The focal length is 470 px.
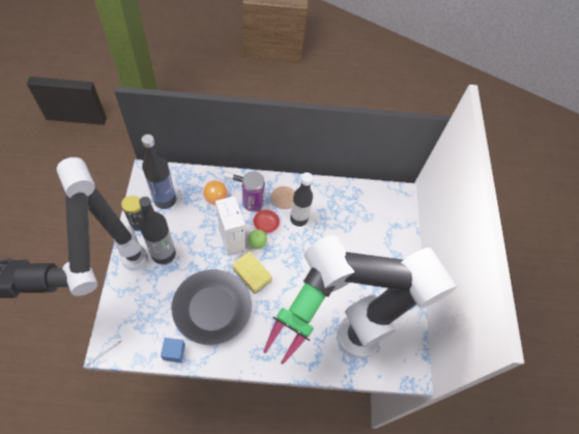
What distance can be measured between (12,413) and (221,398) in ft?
2.73

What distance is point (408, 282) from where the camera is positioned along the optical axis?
106.0cm

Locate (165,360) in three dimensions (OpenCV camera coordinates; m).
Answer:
(-0.344, 0.398, 1.270)

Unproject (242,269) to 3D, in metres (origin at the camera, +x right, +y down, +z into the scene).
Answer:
(-0.139, 0.157, 1.390)

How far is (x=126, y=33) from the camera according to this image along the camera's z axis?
1.94m

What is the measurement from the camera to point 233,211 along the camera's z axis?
1335 millimetres

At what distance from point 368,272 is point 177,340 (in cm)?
55.4

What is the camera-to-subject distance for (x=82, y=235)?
1.04 metres

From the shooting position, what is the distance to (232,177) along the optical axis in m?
1.58

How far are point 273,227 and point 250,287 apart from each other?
22.6cm

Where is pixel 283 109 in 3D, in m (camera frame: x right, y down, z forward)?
(-0.020, -0.316, 1.420)

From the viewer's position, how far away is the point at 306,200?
4.586 ft

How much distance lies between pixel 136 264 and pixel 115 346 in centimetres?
24.2

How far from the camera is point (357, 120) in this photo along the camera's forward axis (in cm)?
144.7

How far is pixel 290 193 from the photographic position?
5.191 ft

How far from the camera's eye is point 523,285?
2.29 metres
